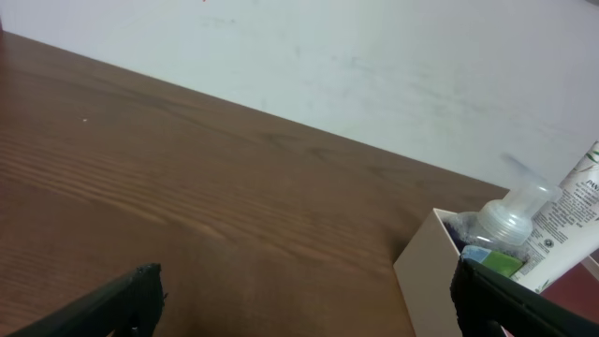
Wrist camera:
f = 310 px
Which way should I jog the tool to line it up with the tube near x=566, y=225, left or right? That's right.
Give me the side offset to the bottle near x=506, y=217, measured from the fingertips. 17.9 centimeters right.
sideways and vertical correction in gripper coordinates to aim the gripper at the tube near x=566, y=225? It's 24.0 centimeters right and 9.3 centimeters down.
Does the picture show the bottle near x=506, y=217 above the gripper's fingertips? Yes.
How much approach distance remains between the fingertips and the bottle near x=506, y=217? About 14.6 centimeters, forward only.
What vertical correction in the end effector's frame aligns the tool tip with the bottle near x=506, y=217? It's 8.1 centimeters down in the gripper's frame.
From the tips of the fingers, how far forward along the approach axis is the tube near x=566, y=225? Close to 15.2 centimeters.
